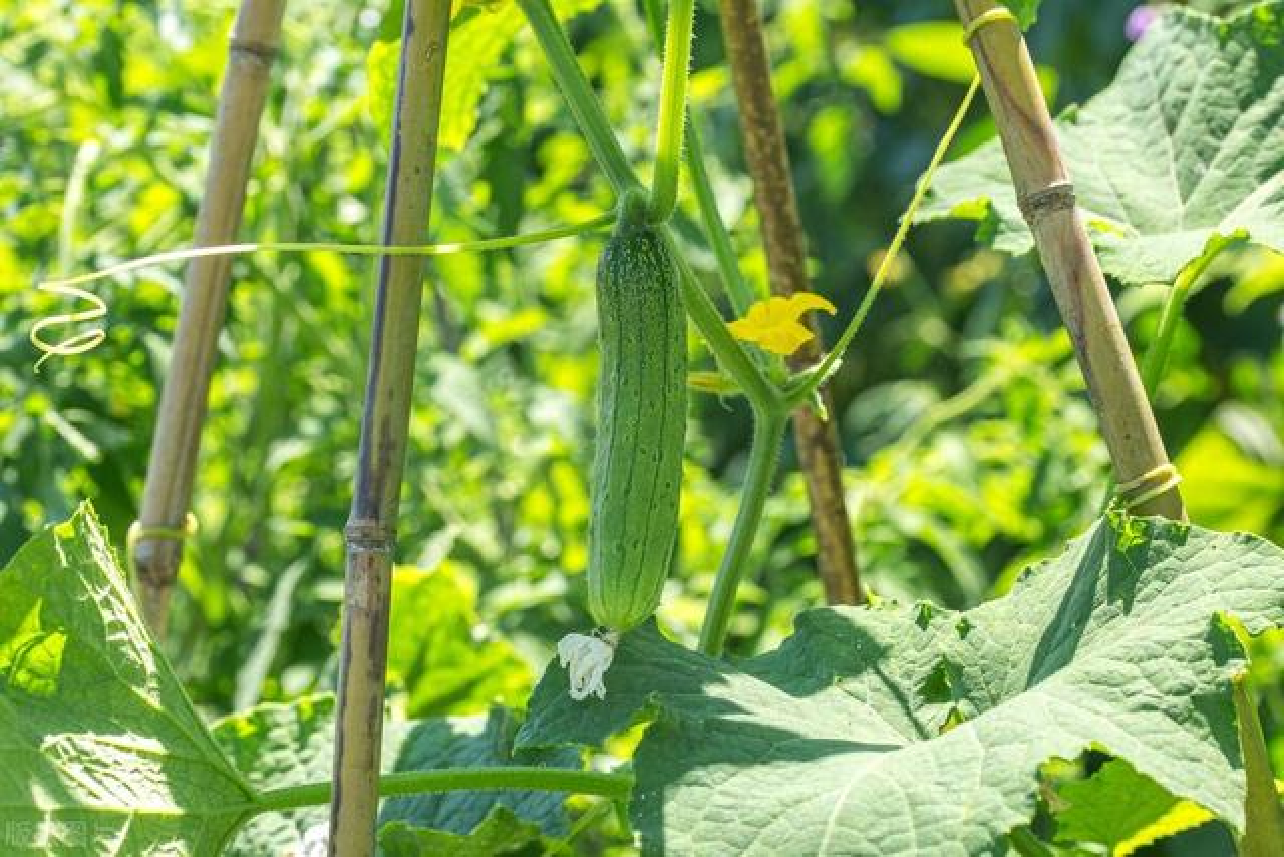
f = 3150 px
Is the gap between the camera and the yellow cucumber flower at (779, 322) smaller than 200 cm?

Yep.

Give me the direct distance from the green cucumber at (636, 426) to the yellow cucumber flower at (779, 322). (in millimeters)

Around 109 mm.

